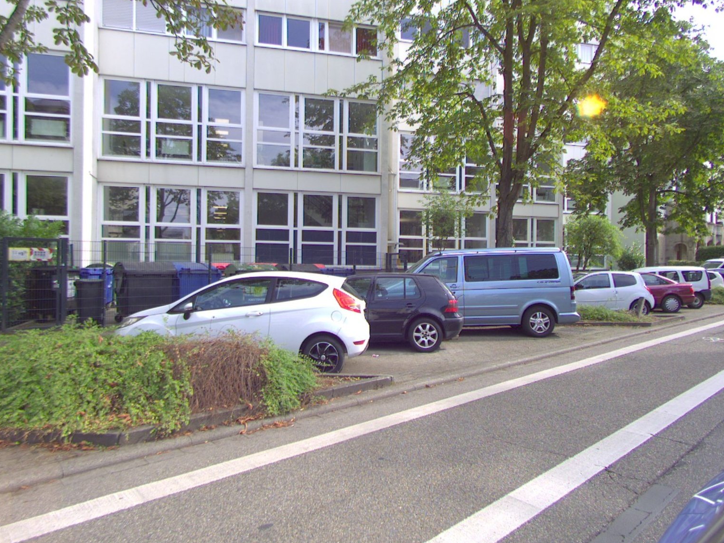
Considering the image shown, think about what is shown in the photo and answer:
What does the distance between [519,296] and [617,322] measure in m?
3.91

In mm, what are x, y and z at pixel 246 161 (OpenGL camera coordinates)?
(-4387, 4017, -17636)

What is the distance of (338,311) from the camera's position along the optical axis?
6.64 m

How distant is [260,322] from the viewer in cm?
657

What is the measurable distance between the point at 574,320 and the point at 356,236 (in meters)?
8.85

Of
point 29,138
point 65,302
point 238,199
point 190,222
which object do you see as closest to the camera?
point 65,302

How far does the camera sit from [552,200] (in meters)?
28.1

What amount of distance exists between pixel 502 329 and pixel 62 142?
1419 cm

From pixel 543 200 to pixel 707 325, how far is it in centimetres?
1585

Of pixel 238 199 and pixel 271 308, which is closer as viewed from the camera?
pixel 271 308

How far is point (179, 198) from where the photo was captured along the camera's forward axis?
21632 mm

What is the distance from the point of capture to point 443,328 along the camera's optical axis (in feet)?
28.6

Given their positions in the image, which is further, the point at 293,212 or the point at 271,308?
the point at 293,212

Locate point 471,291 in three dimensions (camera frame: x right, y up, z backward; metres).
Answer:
(2.44, -0.43, -10.85)

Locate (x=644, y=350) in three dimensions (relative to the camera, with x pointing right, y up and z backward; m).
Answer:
(5.16, -1.38, -9.11)

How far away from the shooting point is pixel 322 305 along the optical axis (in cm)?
664

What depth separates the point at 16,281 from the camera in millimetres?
10147

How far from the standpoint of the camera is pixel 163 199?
21.5m

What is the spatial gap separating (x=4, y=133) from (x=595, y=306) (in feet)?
61.1

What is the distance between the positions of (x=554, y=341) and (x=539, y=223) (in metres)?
19.7

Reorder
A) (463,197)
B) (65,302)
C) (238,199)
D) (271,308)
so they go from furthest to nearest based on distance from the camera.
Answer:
1. (463,197)
2. (238,199)
3. (65,302)
4. (271,308)

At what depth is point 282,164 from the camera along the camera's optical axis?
20.2 m

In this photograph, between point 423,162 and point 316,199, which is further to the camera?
point 316,199
